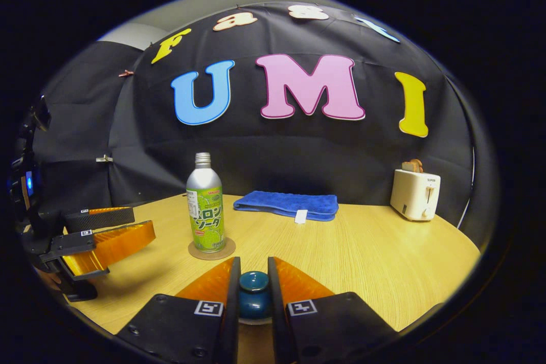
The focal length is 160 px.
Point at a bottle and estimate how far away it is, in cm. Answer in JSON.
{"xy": [205, 204], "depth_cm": 27.5}
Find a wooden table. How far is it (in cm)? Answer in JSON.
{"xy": [374, 255], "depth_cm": 23.2}
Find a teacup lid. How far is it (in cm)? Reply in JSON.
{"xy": [254, 299], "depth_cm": 8.6}
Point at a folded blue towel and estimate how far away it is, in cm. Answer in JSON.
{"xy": [288, 203], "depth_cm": 58.7}
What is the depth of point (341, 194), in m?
0.591
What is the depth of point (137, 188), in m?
0.696
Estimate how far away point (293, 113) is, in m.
0.530
